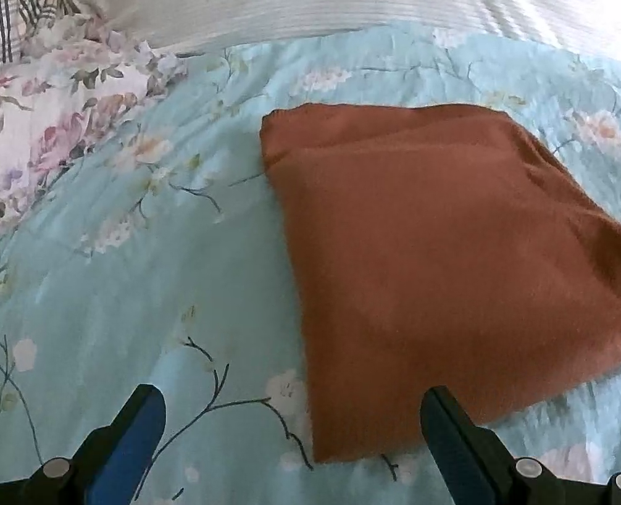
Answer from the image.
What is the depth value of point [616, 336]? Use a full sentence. The camera sees point [616, 336] at a depth of 161 millimeters.
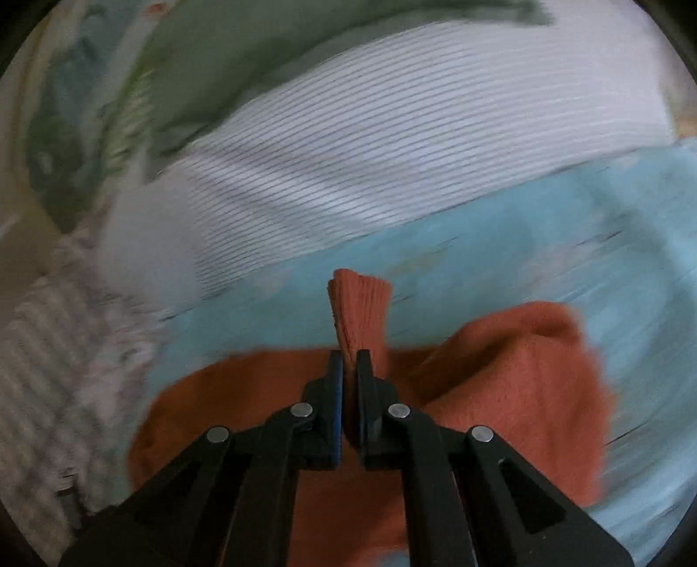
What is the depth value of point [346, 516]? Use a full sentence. The camera sees point [346, 516] at a depth of 134 millimeters.
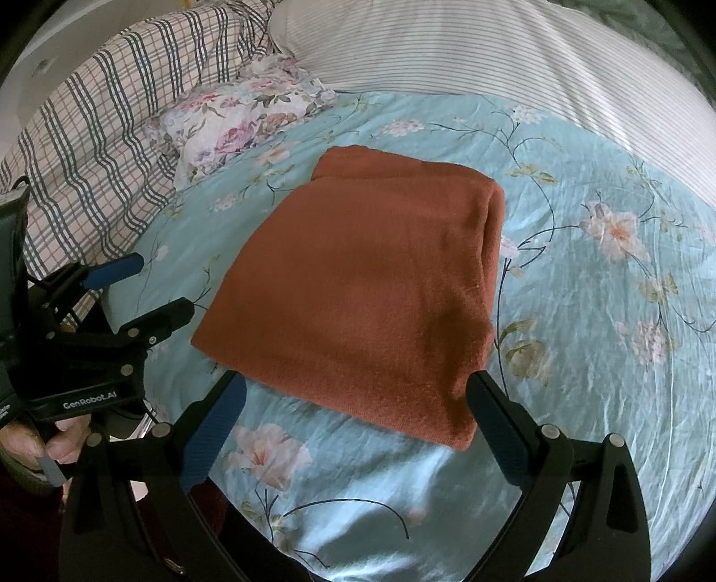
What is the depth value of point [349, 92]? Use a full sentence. The camera sees point [349, 92] at a depth of 545 millimeters.
